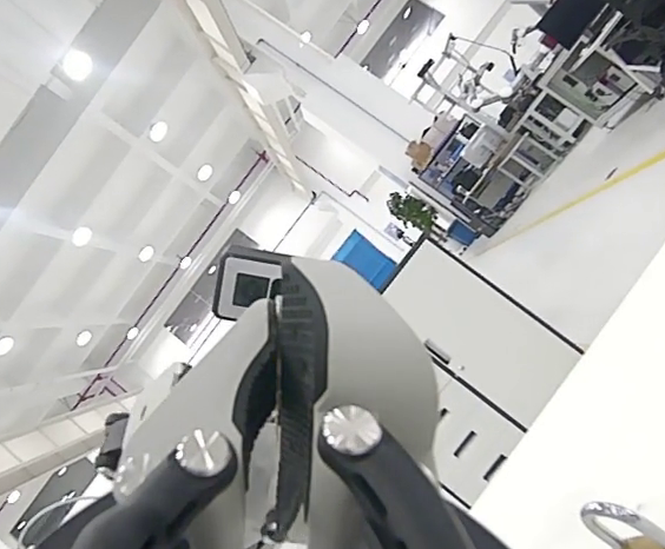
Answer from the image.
Distance of the surface at (651, 22) from the lens (centimetres)? Digits only.
433
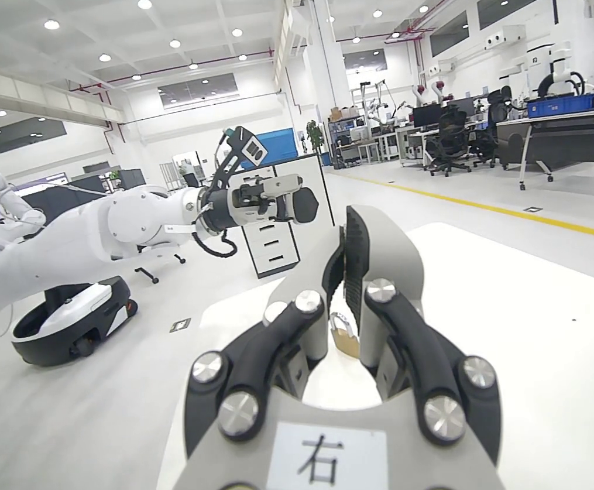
Distance of the lock at (345, 336) from the lens (centimetres)? Digits only.
39
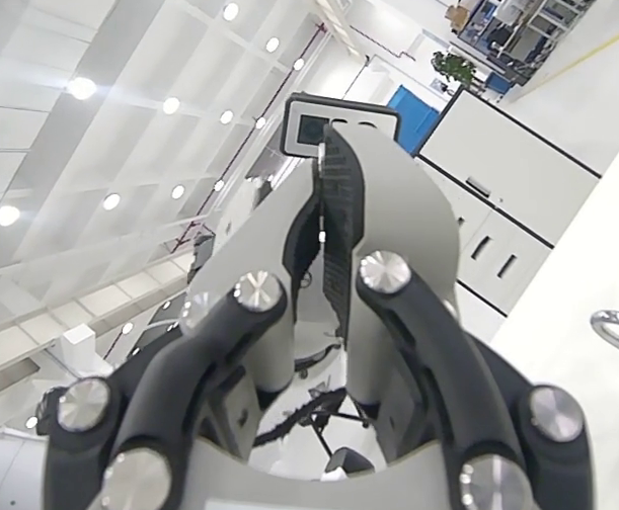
Distance of the surface at (280, 289) from the lens (centimetres)? Digits only.
10
